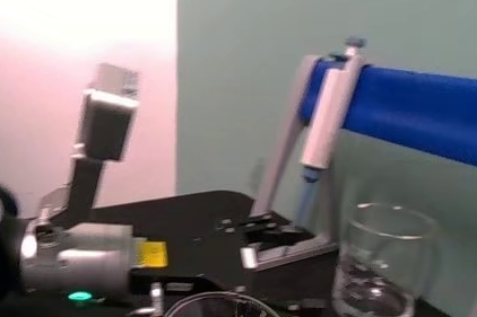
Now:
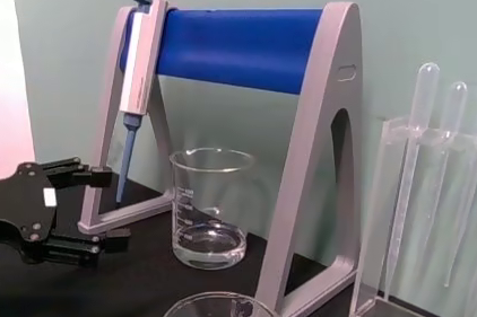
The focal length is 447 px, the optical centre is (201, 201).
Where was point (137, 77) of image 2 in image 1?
[324, 131]
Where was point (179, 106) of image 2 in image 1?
[344, 151]
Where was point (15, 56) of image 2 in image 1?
[171, 80]
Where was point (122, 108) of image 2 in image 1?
[304, 161]
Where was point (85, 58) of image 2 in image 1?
[244, 90]
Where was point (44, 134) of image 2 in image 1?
[189, 155]
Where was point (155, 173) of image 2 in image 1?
[306, 212]
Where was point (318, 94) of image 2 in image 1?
out of view
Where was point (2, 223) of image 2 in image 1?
[209, 282]
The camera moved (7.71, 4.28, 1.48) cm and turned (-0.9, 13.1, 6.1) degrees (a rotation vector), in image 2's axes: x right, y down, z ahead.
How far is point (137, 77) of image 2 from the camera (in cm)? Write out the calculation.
Match in image 1: (324, 131)
Lens distortion: small
Corrected for the turn = (324, 131) rotated by (0.9, -13.1, -6.1) degrees = (211, 119)
Disparity in x = 211 - 137 = 74 px
Pixels from centre = 211 - 201 = 10 px
Depth = (focal length × move right - pixels from centre × move ahead) / disparity = (447 × 7.71 - 10 × 1.48) / 74 = (3446.37 - 14.8) / 74 = 3431.57 / 74 = 46.4 cm
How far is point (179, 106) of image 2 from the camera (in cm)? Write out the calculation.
Match in image 1: (344, 151)
Lens distortion: small
Corrected for the turn = (344, 151) rotated by (0.9, -13.1, -6.1) degrees = (232, 137)
Disparity in x = 232 - 179 = 53 px
Pixels from centre = 232 - 201 = 31 px
Depth = (focal length × move right - pixels from centre × move ahead) / disparity = (447 × 7.71 - 31 × 1.48) / 53 = (3446.37 - 45.88) / 53 = 3400.49 / 53 = 64.2 cm
